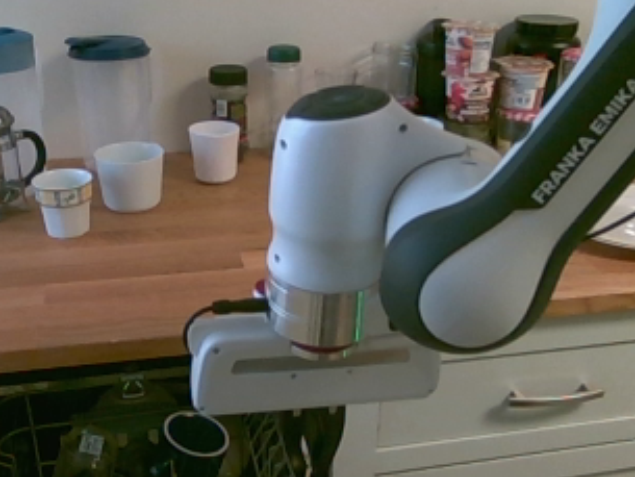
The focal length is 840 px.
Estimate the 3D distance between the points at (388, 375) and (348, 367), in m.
0.04
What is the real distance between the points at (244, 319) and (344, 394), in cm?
10.6
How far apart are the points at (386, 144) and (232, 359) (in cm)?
20.4
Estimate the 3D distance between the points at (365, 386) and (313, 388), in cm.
4.3
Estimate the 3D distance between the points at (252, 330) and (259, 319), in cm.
1.3
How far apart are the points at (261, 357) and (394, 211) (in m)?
0.17
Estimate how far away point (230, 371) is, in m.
0.64
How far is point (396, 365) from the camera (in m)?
0.66
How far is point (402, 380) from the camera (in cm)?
67.0
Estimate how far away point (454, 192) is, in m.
0.50
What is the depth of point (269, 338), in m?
0.63
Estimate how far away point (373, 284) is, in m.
0.61
